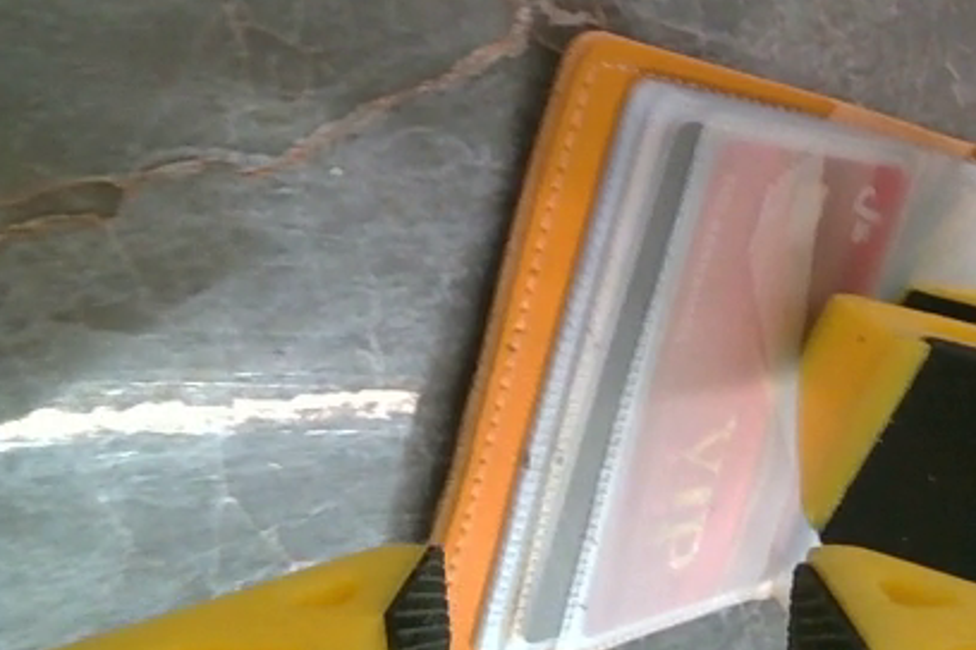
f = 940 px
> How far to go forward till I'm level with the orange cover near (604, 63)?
5.4 cm
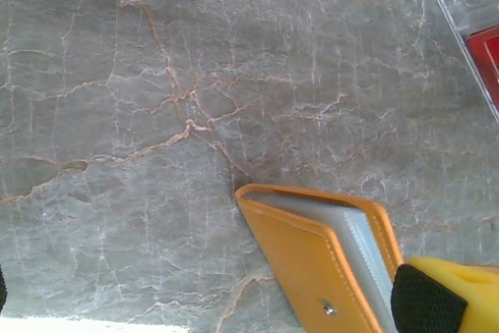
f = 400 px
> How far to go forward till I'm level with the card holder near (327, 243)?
4.8 cm
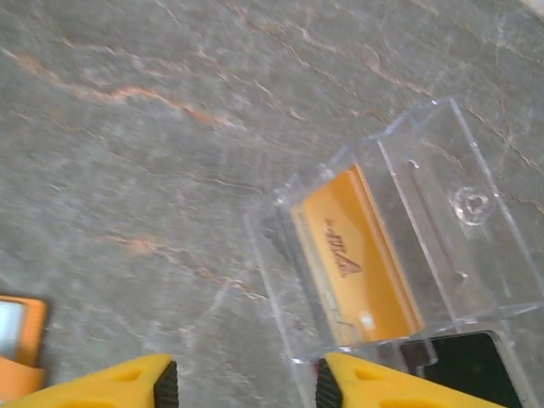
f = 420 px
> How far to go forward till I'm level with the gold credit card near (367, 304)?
9.3 cm
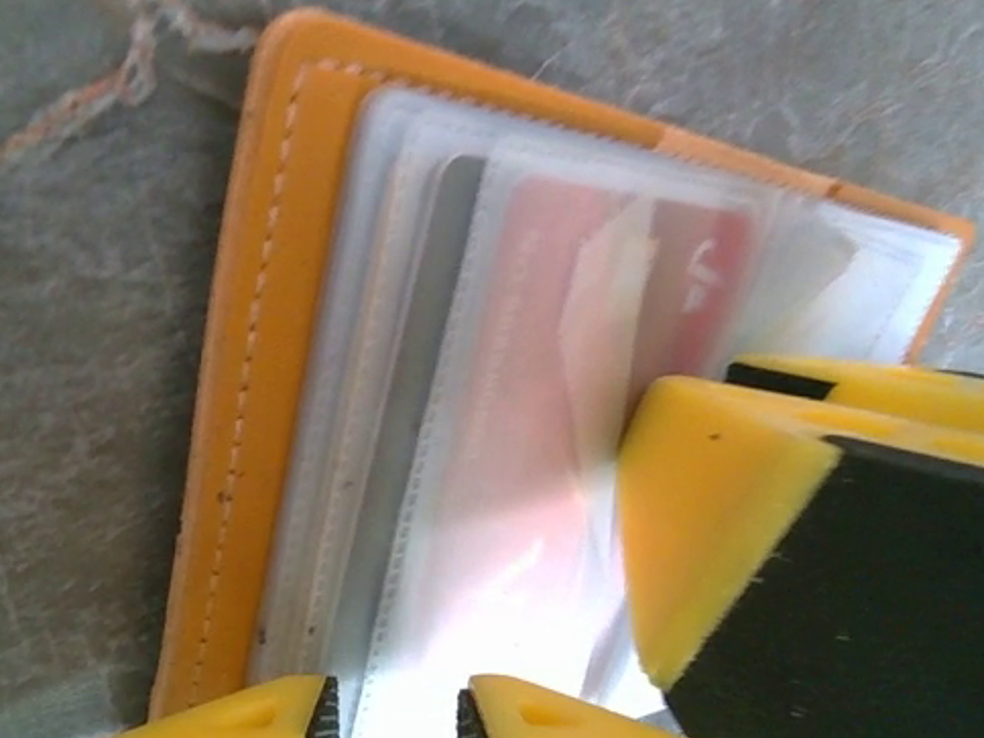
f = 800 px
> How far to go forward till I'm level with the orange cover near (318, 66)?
0.8 cm
